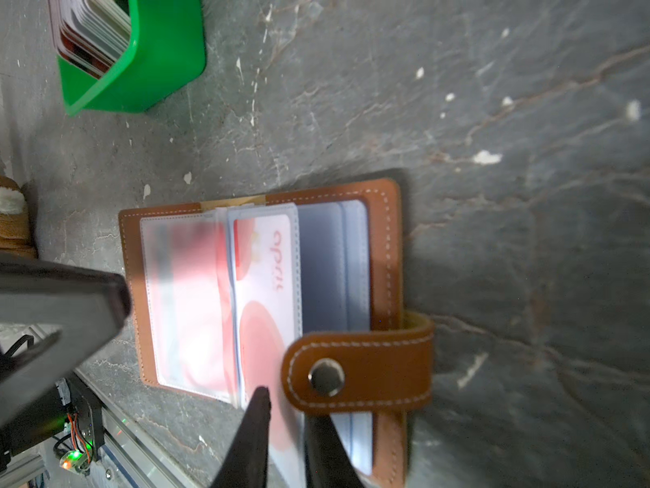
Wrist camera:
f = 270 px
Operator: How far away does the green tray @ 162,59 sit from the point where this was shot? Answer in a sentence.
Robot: The z-distance from the camera to the green tray @ 162,59 is 11.4 cm.
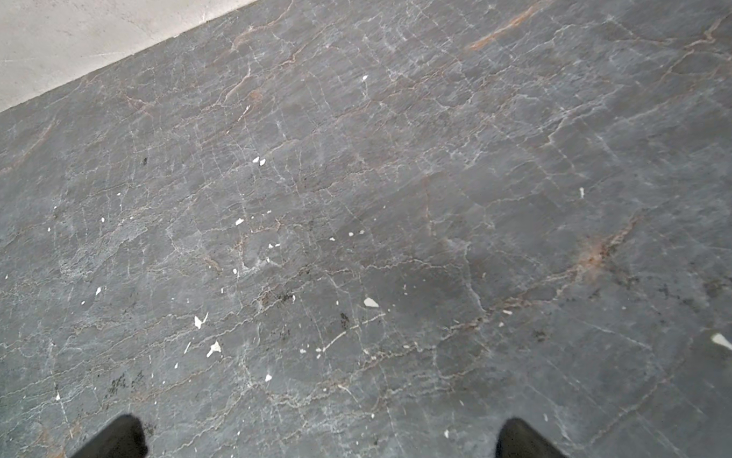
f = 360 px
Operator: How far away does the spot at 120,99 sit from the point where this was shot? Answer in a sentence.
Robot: The z-distance from the camera to the spot at 120,99 is 38.4 cm.
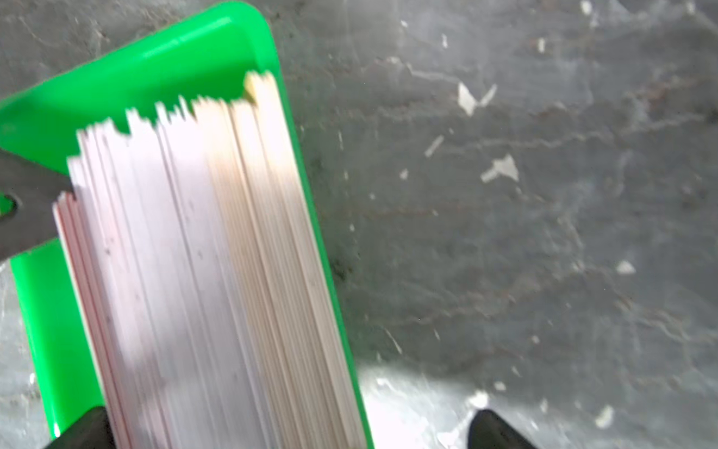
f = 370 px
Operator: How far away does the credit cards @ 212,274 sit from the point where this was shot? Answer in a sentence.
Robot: The z-distance from the camera to the credit cards @ 212,274 is 8.6 cm.
